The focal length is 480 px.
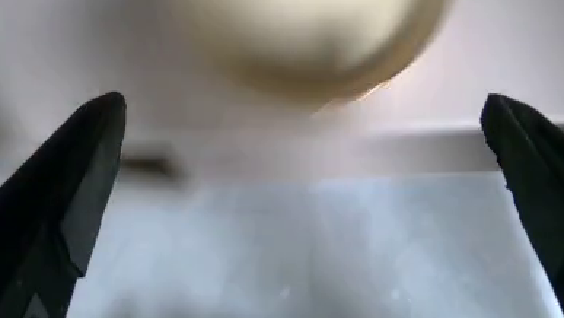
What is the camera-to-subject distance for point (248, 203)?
2.210 ft

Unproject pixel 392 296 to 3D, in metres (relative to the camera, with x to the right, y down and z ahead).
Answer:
(0.147, 0.182, 0.652)

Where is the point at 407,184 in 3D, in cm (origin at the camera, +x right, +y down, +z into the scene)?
(16.6, 3.3, 63.8)

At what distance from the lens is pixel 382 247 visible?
0.650m

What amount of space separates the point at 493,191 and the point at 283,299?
31.5cm

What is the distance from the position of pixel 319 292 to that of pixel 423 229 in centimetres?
16.4

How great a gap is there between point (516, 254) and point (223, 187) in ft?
1.298

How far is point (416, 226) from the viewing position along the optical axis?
0.641m

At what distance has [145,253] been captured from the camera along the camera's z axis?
2.312 feet

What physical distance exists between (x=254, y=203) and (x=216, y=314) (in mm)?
169

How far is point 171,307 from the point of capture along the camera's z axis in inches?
27.78

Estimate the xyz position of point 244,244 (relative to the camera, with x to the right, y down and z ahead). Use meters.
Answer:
(-0.053, 0.118, 0.679)

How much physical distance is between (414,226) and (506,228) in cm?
11.4

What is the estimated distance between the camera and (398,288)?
0.650 m

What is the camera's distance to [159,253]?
701 mm

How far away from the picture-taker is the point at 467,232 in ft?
2.070

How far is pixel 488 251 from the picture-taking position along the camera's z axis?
0.628 metres

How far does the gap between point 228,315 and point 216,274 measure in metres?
0.060
